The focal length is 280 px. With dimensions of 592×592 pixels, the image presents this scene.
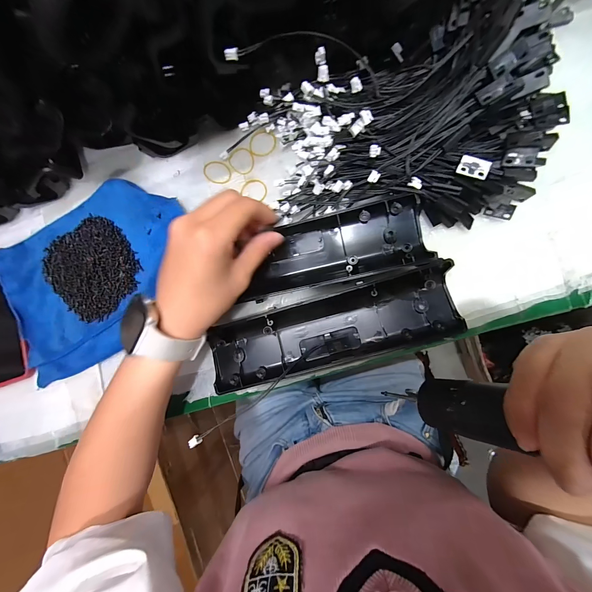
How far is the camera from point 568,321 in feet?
2.567

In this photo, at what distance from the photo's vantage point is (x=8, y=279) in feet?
1.079

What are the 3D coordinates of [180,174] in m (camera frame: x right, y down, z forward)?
(-0.135, -0.141, 0.322)

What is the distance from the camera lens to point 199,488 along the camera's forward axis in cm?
64.0

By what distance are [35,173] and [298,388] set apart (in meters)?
0.469

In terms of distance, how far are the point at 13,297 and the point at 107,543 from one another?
28.7 cm

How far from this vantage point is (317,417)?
1.317 ft

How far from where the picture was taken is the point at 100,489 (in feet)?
0.749

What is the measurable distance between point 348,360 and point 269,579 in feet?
0.575

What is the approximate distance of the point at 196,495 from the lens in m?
0.625

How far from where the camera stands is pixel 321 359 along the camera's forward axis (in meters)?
0.282

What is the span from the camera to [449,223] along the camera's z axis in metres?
0.267

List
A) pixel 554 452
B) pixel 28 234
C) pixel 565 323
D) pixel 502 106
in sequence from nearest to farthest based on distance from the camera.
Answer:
pixel 554 452
pixel 502 106
pixel 28 234
pixel 565 323

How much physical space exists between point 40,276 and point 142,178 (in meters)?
0.171

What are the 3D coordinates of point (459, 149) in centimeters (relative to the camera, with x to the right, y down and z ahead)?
(14.3, -12.8, 24.1)

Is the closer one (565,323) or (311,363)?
(311,363)

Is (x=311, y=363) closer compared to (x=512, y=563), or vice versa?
(x=512, y=563)

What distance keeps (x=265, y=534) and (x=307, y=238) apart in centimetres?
26.4

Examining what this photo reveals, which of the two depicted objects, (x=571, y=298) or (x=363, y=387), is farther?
(x=363, y=387)

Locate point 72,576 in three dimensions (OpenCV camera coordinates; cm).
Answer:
(-14.8, 18.6, 18.3)

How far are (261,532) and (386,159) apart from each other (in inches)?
13.25

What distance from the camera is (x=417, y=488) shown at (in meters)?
0.239

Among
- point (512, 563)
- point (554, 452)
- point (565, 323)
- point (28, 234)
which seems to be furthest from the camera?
point (565, 323)
